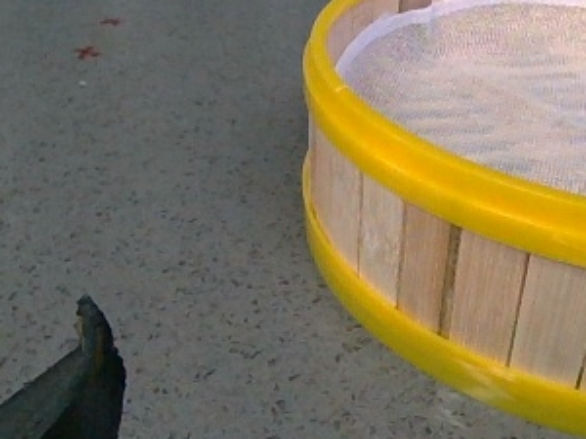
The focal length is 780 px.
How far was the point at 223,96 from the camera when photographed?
1.206 ft

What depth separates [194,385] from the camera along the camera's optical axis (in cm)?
21.4

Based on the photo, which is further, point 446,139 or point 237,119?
point 237,119

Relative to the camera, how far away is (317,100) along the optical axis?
0.22 meters

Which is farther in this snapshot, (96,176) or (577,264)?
(96,176)

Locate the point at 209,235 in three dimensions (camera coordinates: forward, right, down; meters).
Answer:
(0.273, -0.028, 0.005)

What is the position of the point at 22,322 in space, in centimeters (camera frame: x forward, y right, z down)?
(23.6, -7.8, 3.0)

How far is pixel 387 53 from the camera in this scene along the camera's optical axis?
30.6 centimetres

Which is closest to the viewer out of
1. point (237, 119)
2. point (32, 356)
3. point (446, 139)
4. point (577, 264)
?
point (577, 264)

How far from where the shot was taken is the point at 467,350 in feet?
0.66

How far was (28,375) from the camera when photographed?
0.716 ft

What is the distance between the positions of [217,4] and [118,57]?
0.316ft

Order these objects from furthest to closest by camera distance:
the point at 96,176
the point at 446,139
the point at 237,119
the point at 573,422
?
the point at 237,119, the point at 96,176, the point at 446,139, the point at 573,422

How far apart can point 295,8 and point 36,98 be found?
0.18m

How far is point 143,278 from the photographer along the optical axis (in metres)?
0.25

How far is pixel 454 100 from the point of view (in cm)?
29.5

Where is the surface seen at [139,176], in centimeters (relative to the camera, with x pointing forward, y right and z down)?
(30.7, -5.8, -1.7)

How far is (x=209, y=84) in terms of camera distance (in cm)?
37.8

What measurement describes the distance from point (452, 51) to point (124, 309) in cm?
17.6

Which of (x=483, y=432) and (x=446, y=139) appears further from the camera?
(x=446, y=139)

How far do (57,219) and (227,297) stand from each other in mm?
76

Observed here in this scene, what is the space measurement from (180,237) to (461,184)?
12.1cm

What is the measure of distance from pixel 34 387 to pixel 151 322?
14.8 cm
